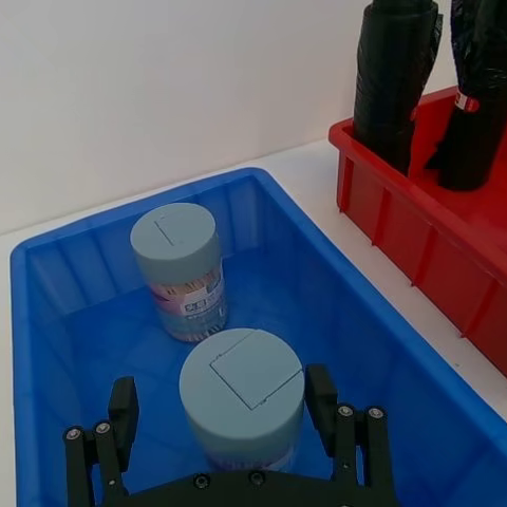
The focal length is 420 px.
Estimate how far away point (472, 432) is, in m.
0.152
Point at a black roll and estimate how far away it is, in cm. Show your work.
Location: (399, 37)
Opposite edges: (357, 76), (423, 88)
Apparent size = sqrt((423 - 357)^2 + (88 - 76)^2) = 67 px
Actual size: about 4.2 cm
Distance from the camera = focal length * actual size / apparent size = 420 * 4.2 / 67 = 26.3 cm
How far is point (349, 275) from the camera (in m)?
0.210
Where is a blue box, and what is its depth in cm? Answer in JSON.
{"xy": [86, 324], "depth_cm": 28.9}
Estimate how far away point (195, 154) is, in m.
0.404
